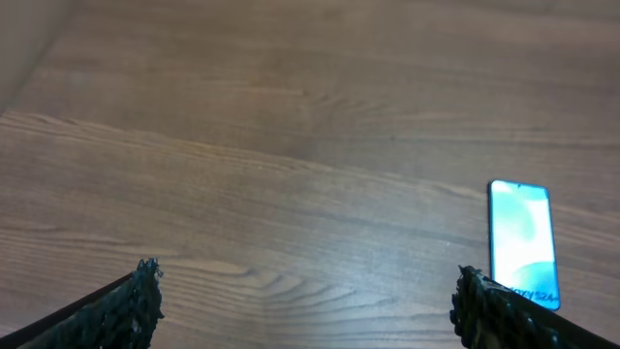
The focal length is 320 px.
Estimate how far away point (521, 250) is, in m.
0.39
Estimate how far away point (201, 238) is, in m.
0.41
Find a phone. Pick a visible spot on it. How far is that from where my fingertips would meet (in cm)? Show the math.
Where the fingertips would meet: pixel (307, 286), depth ≈ 9.5 cm
Phone: pixel (524, 267), depth ≈ 38.6 cm
Forward = object depth - fingertip depth = 38.6 - 9.5 = 29.1 cm
Right of the fingertips ≈ 26.5 cm
Down from the fingertips ≈ 8.0 cm
Total distance = √(forward² + right² + down²) = √(29.1² + 26.5² + 8.0²) = 40.2 cm
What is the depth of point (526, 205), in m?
0.42
